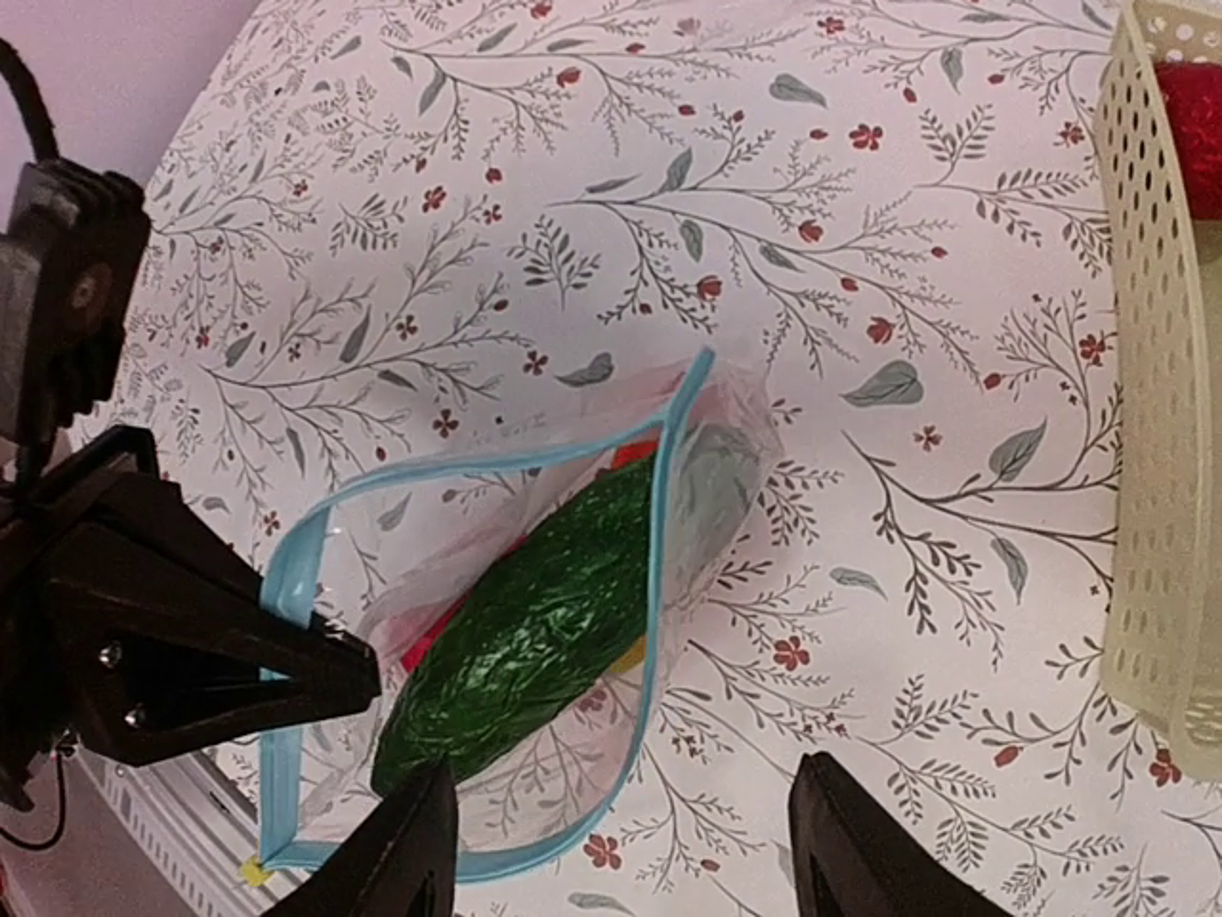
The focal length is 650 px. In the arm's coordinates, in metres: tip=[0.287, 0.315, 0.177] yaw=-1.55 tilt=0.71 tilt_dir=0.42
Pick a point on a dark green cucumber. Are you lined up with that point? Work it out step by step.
Dark green cucumber: at (545, 621)
Going straight down, the gripper lands at: (753, 662)
Gap right in the picture: about -0.041 m
Gap up in the picture: about 0.024 m
Picture right, in the arm's axes = (cos(yaw), sin(yaw)) = (cos(-1.55), sin(-1.55)) = (0.021, -1.000)
Picture up, in the arm's axes = (-sin(yaw), cos(yaw)) = (1.000, 0.021)
Move = gap right * picture right + gap up * picture up = -0.041 * (0.021, -1.000) + 0.024 * (1.000, 0.021) = (0.023, 0.042) m
Target = tip + move = (0.287, 0.315) + (0.023, 0.042) = (0.310, 0.357) m
Distance to move = sqrt(0.023^2 + 0.042^2) = 0.048 m
Lined up (within 0.02 m)? 0.048 >= 0.02, so no
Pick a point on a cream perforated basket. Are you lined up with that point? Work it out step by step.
Cream perforated basket: at (1146, 478)
Going straight down, the gripper lands at: (753, 662)
Gap right in the picture: about 0.157 m
Gap up in the picture: about 0.056 m
Picture right, in the arm's axes = (cos(yaw), sin(yaw)) = (cos(-1.55), sin(-1.55)) = (0.021, -1.000)
Picture up, in the arm's axes = (-sin(yaw), cos(yaw)) = (1.000, 0.021)
Move = gap right * picture right + gap up * picture up = 0.157 * (0.021, -1.000) + 0.056 * (1.000, 0.021) = (0.059, -0.156) m
Target = tip + move = (0.287, 0.315) + (0.059, -0.156) = (0.346, 0.159) m
Distance to move = sqrt(0.059^2 + (-0.156)^2) = 0.167 m
Lined up (within 0.02 m)? 0.167 >= 0.02, so no
